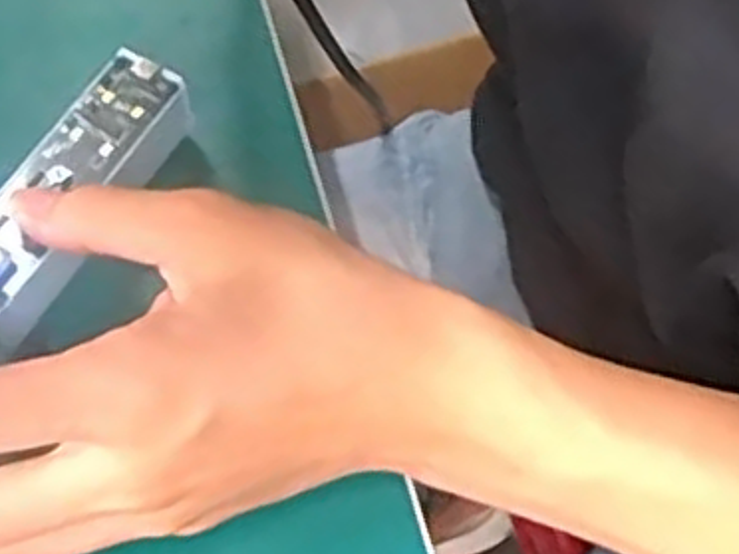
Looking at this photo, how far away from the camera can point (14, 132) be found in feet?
1.334

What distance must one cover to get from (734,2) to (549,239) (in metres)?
0.171

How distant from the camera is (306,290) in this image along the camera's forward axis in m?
0.301

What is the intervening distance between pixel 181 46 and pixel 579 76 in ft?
0.450

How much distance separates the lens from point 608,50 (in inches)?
14.36

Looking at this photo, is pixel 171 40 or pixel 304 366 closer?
pixel 304 366

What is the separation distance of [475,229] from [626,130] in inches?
6.97

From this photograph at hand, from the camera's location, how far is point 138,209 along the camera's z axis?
1.062ft

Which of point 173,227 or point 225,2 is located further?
point 225,2

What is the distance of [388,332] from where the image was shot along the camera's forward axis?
1.012 feet

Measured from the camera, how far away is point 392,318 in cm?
30.9

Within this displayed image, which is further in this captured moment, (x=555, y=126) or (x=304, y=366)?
(x=555, y=126)

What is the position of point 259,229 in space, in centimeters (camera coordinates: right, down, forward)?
(-2.9, -1.3, 31.0)

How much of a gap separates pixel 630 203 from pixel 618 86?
0.145ft

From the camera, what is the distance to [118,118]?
36.3 centimetres

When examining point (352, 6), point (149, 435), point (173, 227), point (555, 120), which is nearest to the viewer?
point (149, 435)

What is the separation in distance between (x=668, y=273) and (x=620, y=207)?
0.092 ft

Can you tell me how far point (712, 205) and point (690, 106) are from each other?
32mm

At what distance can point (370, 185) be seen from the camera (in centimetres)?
56.8

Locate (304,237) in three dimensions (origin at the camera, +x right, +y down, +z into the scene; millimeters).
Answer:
(-17, -10, 310)

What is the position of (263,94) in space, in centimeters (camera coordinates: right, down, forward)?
(-3.7, -6.3, 40.9)

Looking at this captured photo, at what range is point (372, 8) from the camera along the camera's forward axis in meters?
1.178

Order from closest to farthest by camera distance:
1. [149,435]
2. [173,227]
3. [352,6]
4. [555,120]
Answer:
[149,435] < [173,227] < [555,120] < [352,6]
